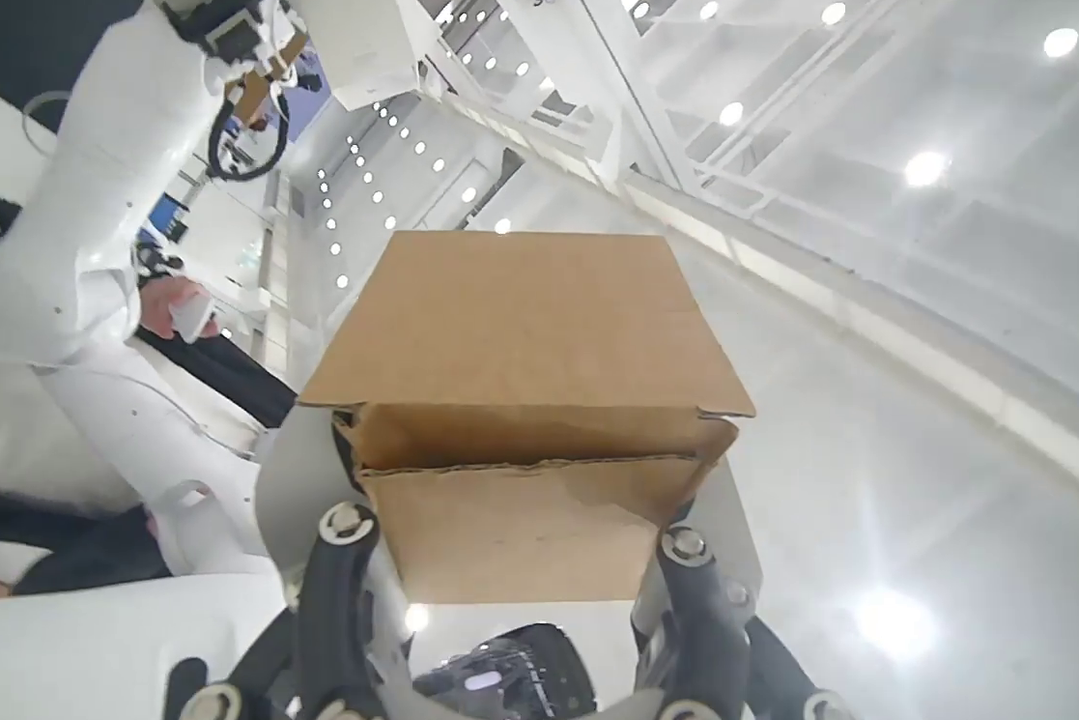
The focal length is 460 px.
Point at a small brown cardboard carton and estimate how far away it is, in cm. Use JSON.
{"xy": [529, 399], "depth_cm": 8.2}
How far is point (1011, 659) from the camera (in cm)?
341.6
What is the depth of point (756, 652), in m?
0.08
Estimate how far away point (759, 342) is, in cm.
570.1
